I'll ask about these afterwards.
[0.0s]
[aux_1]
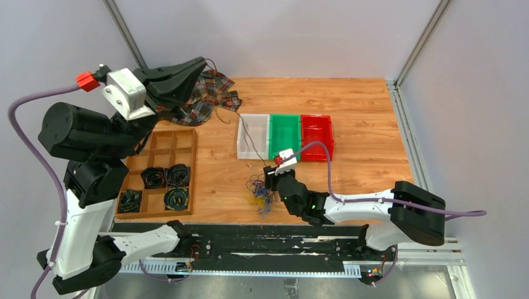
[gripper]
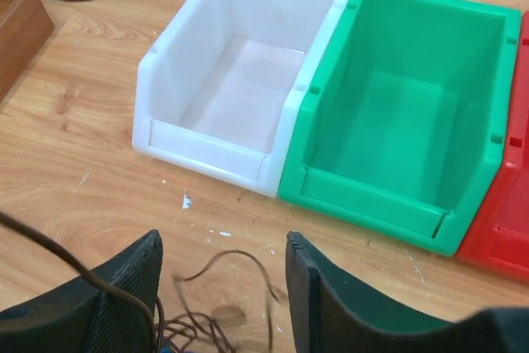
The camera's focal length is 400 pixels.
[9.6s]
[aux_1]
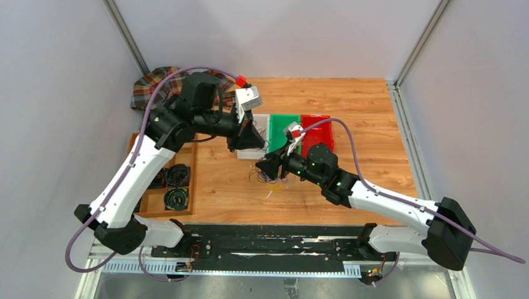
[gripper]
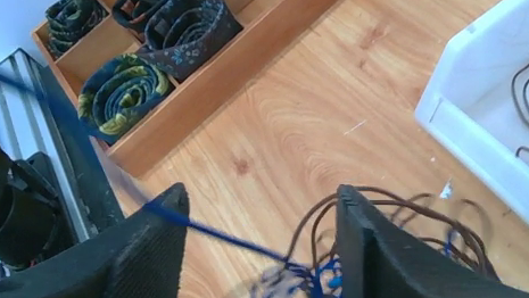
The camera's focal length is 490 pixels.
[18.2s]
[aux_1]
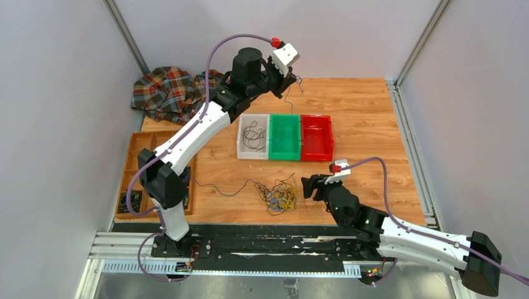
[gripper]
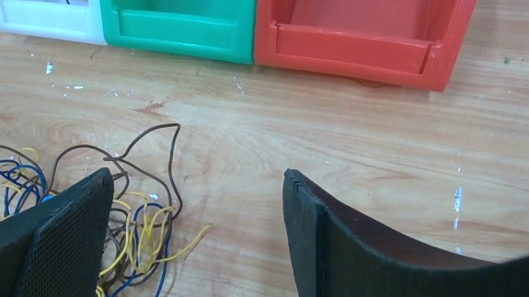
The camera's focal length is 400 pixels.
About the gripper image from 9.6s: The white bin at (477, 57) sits 337 mm from the camera.
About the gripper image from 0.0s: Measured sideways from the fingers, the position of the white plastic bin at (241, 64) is 5 mm right.
